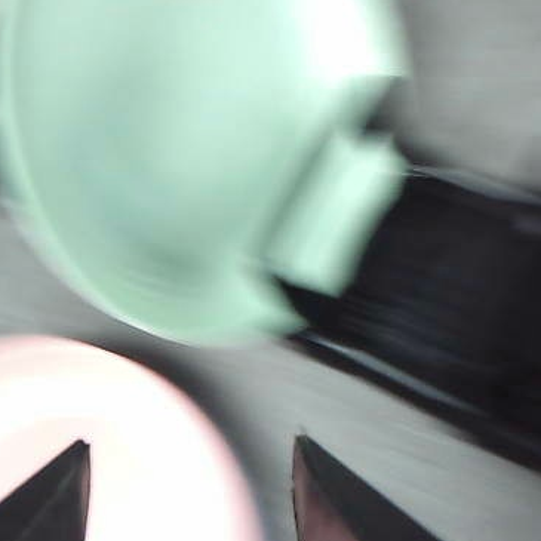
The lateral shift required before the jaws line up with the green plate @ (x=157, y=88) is 1.4 cm to the left.
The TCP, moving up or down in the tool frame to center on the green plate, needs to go 5.3 cm up.
